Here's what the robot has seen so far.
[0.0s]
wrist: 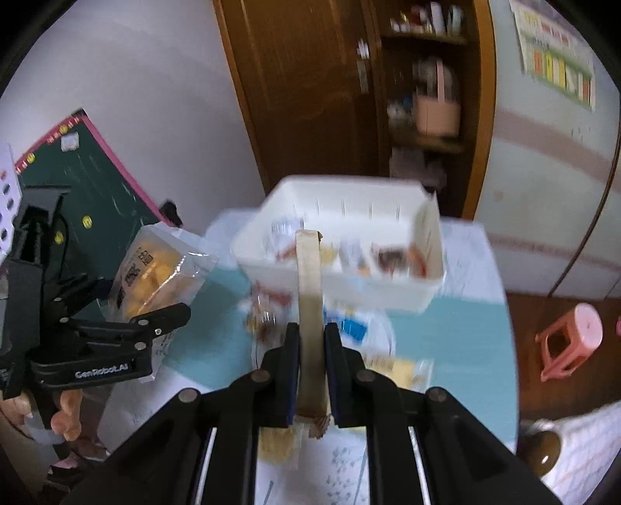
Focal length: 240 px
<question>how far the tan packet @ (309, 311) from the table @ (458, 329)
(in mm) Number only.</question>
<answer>292</answer>
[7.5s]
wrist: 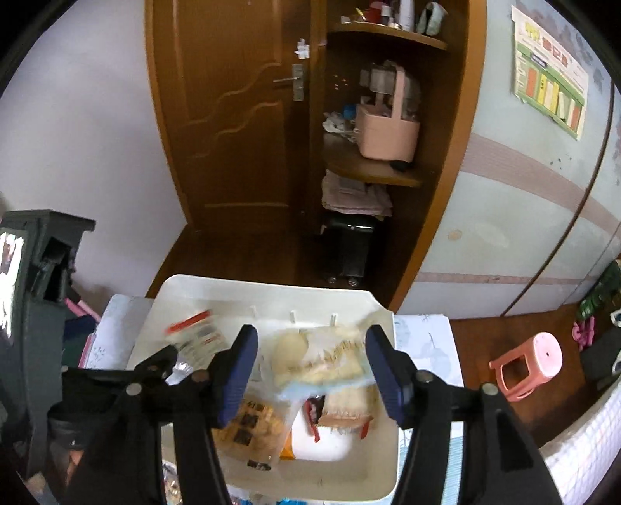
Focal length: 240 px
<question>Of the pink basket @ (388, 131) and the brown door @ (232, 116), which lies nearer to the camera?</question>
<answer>pink basket</answer>
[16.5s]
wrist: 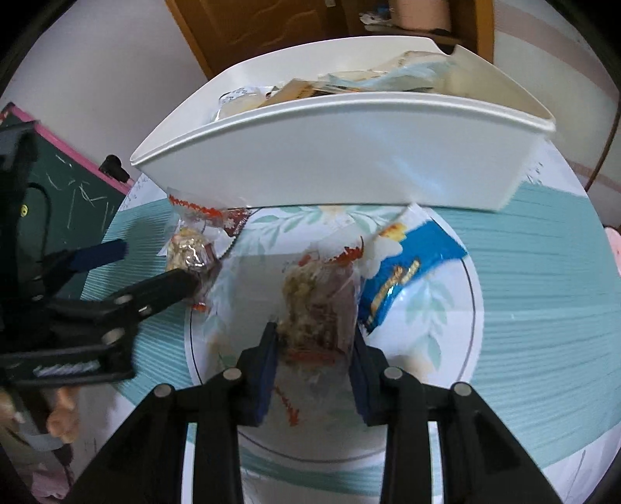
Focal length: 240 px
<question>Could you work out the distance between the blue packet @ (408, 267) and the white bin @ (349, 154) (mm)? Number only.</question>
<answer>70</answer>
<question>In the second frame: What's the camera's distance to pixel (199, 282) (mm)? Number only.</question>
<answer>308</answer>
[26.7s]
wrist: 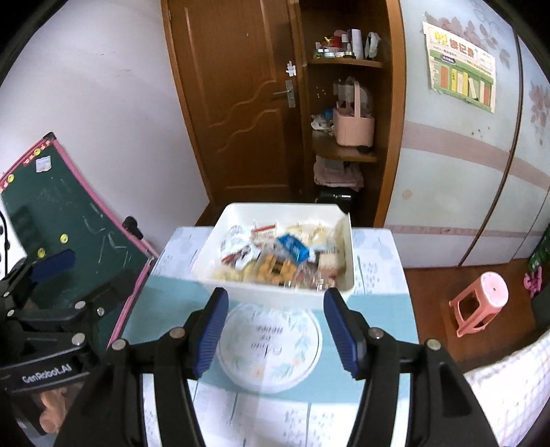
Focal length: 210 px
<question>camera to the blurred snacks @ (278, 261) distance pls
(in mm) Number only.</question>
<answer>419</answer>
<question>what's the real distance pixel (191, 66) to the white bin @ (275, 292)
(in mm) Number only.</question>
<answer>1558</answer>
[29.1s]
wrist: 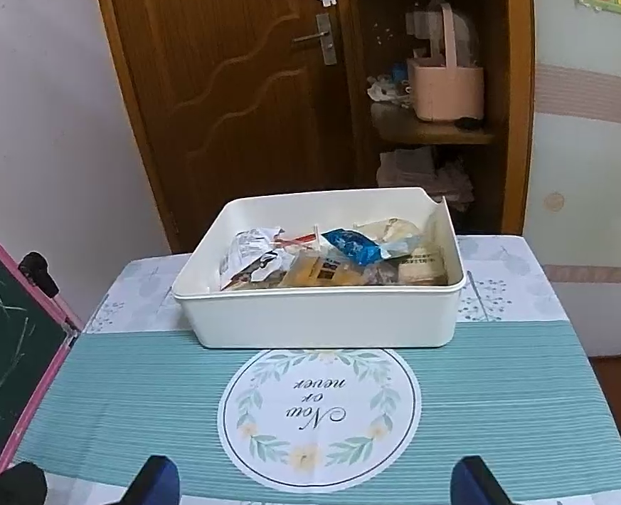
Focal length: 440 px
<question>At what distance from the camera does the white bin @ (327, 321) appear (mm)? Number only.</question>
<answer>448</answer>
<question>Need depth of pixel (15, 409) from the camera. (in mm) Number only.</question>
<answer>608</answer>
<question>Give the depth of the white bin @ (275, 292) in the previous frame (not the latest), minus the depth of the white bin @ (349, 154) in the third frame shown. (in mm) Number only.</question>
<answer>235</answer>
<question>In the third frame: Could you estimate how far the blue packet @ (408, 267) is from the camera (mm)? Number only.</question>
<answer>114</answer>
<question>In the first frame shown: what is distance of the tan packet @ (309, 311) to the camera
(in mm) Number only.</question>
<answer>116</answer>
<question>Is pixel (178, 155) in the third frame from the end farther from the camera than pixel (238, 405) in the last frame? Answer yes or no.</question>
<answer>No.</answer>
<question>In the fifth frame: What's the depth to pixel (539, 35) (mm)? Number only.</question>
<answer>769</answer>
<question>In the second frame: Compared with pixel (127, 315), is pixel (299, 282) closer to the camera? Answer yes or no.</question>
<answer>No.</answer>
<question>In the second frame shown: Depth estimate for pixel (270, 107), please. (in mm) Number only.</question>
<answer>951</answer>
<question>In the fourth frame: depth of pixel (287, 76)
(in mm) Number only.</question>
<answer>1044</answer>
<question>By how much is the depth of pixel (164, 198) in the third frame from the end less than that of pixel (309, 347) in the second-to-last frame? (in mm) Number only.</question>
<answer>93</answer>
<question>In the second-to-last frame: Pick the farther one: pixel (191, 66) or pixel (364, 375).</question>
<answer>pixel (191, 66)</answer>
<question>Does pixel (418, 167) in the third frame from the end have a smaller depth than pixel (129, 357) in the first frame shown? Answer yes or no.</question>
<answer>No.</answer>
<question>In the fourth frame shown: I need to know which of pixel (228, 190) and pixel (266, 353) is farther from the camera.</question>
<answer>pixel (228, 190)</answer>
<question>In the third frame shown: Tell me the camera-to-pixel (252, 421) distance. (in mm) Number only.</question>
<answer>62</answer>
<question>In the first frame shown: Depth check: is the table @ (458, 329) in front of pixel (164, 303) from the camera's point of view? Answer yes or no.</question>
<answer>No.</answer>
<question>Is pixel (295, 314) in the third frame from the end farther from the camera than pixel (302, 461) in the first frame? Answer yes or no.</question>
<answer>No.</answer>
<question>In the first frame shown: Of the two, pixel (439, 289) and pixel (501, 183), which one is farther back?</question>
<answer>pixel (501, 183)</answer>
